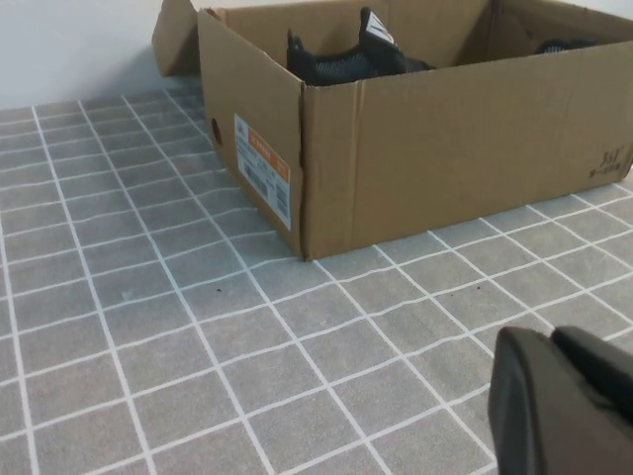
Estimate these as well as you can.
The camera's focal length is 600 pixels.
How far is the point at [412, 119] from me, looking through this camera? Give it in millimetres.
393 millimetres
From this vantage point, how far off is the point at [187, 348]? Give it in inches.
13.6 inches
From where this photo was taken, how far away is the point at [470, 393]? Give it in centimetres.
32.0 centimetres
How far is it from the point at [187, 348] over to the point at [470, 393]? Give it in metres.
0.159 metres
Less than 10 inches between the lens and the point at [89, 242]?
No
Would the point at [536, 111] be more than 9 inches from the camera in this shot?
Yes
